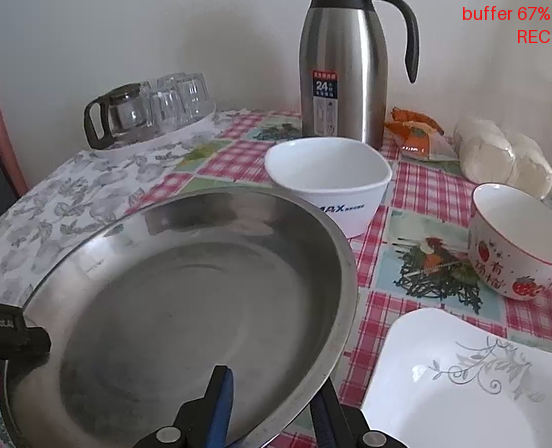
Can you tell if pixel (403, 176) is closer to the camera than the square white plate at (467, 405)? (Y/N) N.
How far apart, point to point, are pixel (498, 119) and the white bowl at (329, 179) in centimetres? About 42.9 cm.
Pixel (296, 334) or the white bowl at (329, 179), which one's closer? Pixel (296, 334).
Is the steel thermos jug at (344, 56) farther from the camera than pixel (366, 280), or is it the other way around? The steel thermos jug at (344, 56).
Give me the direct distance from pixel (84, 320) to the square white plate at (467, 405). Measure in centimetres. About 27.2 cm.
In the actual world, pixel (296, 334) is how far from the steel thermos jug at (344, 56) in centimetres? About 36.0 cm.
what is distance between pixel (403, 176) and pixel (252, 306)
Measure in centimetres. About 28.6 cm.
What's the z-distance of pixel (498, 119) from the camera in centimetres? About 47.5 cm.
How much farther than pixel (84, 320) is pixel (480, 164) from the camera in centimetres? About 15.7 cm.
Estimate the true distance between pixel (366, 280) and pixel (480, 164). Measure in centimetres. About 25.9 cm.
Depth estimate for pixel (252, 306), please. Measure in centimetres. About 18.4 cm.
